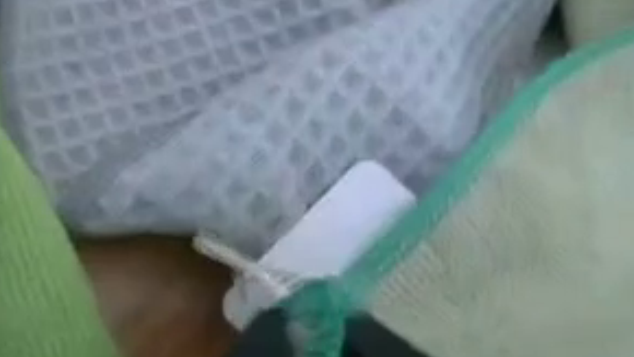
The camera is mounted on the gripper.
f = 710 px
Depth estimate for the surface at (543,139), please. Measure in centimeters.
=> about 16.5 centimeters
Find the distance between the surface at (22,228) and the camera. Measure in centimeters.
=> about 13.2 centimeters
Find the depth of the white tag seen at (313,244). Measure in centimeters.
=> about 14.7 centimeters
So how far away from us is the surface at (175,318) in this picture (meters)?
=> about 0.165 meters
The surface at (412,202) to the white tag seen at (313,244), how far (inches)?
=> about 1.0 inches
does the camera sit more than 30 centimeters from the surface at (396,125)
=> no
